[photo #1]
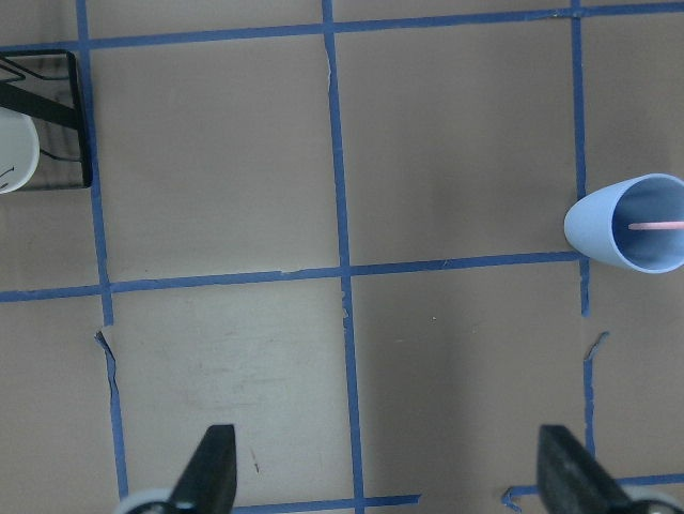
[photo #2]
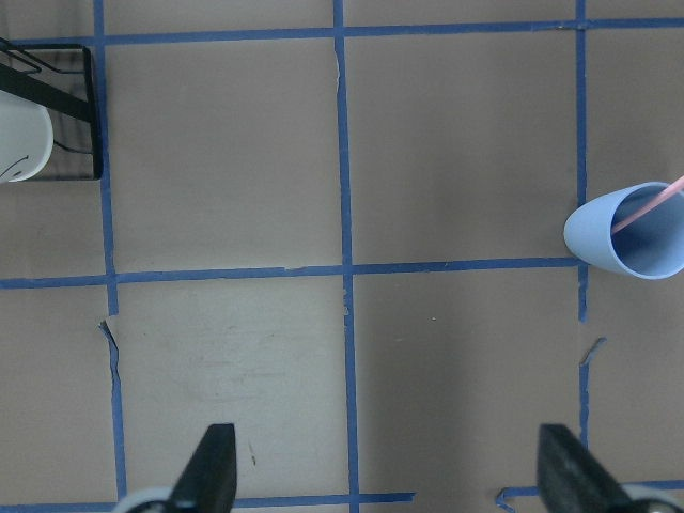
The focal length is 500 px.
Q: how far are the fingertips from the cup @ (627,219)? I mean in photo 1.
420mm away.
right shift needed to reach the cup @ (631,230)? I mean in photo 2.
yes
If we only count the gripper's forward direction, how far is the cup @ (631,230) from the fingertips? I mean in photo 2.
Estimated 329mm.
